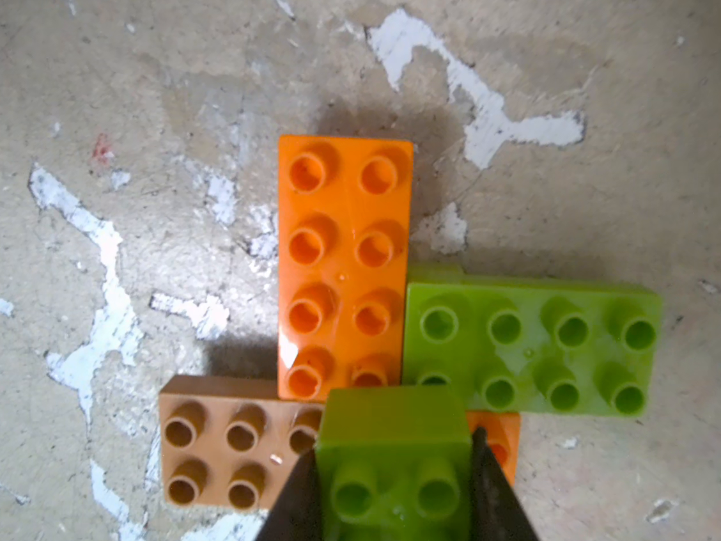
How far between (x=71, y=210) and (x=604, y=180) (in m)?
0.15

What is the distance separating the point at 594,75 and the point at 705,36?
0.098ft

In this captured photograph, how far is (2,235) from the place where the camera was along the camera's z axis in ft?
0.44

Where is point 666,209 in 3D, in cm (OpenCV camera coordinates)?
(8.6, -1.6, 11.5)

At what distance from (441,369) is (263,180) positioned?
0.223 ft

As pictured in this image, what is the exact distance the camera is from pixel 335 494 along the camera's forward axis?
0.292ft

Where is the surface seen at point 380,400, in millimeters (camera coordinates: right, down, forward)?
(5, 28, 104)

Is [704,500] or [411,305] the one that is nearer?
[411,305]

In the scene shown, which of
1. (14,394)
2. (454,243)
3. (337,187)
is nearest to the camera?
(337,187)

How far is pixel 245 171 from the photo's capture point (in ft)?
0.40

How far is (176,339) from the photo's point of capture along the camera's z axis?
0.14 meters

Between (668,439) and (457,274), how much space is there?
8.7cm

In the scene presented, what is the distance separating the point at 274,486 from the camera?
4.99 inches

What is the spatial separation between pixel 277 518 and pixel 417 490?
0.03 meters

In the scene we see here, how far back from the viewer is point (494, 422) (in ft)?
0.38

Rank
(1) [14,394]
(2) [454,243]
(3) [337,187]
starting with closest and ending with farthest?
(3) [337,187] → (2) [454,243] → (1) [14,394]

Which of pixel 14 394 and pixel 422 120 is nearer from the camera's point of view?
pixel 422 120

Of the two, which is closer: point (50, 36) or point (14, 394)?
point (50, 36)

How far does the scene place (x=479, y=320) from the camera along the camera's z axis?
107 millimetres

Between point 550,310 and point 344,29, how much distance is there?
0.09 metres

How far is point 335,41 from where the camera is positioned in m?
0.11

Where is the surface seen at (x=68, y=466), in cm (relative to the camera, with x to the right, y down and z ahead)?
(-9.4, 5.8, 15.3)

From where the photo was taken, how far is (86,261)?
0.13 meters
